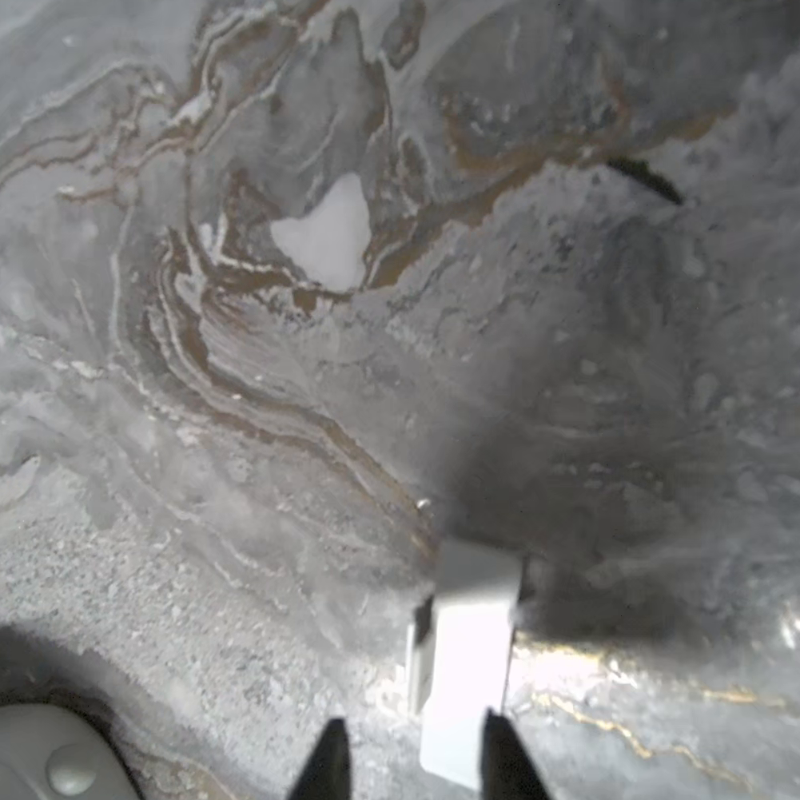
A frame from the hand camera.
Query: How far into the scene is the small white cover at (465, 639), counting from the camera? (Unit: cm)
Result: ~11.6 centimetres
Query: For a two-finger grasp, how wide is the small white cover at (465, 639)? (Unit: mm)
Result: ~23 millimetres
